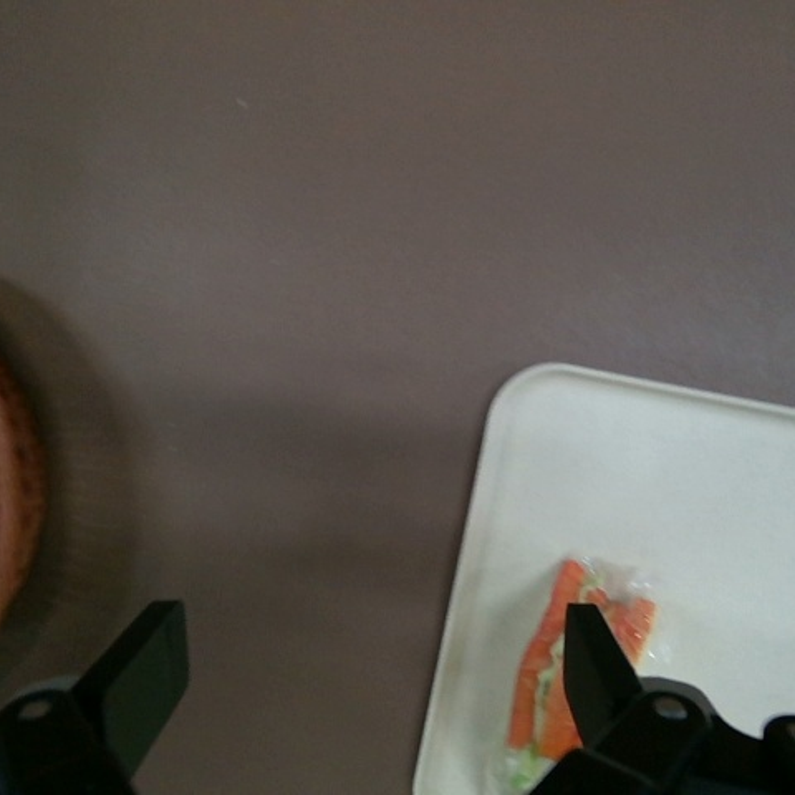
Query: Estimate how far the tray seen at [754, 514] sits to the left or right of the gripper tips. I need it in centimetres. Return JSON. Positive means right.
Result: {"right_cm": 17.4}
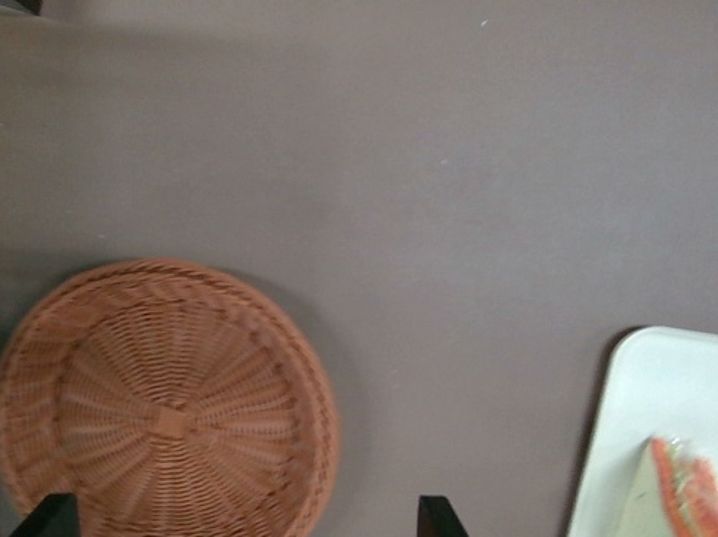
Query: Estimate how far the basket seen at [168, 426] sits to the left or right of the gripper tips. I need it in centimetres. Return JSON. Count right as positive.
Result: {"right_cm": -9.9}
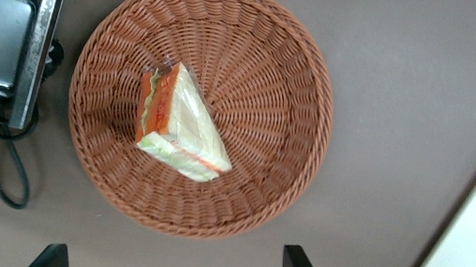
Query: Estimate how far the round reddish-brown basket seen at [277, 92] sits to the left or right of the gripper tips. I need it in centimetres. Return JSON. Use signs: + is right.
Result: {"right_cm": 9.9}
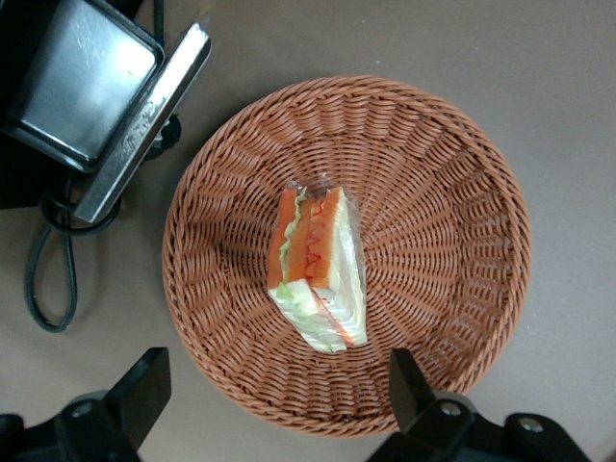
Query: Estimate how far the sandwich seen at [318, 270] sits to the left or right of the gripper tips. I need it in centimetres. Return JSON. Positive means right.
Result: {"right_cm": 1.7}
